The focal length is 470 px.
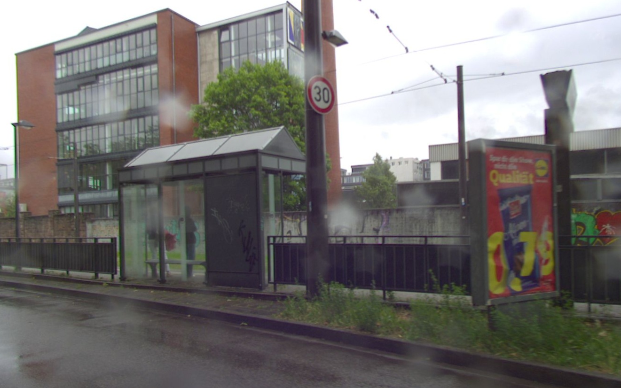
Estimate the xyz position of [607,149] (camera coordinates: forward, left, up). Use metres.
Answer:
(19.80, -12.54, 1.83)

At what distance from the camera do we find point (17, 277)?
13.6 metres

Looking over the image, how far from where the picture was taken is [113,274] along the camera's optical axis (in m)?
11.0

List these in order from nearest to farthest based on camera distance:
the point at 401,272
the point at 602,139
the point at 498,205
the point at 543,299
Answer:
the point at 543,299 < the point at 401,272 < the point at 498,205 < the point at 602,139

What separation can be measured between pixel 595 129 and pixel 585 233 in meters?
16.7

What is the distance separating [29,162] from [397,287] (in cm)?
4623

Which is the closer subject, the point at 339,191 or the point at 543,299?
the point at 543,299

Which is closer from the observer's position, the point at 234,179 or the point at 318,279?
the point at 318,279

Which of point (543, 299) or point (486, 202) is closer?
point (543, 299)

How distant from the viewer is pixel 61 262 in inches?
491

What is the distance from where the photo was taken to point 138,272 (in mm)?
10560

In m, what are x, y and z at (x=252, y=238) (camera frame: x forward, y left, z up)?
(8.74, 1.09, -0.81)

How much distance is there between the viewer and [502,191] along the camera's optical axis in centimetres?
1555

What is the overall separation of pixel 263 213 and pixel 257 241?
1.67 feet

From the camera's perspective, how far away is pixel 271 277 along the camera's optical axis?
28.1 ft

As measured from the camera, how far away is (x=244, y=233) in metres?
8.84

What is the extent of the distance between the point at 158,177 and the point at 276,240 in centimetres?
306

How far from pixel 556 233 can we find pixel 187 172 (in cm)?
689

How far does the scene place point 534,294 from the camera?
17.8ft

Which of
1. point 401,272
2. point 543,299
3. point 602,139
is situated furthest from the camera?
point 602,139

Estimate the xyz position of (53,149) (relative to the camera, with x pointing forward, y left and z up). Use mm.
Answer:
(42761, 23162, 3871)

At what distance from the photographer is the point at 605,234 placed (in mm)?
5873

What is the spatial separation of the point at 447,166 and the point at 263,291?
53.8ft
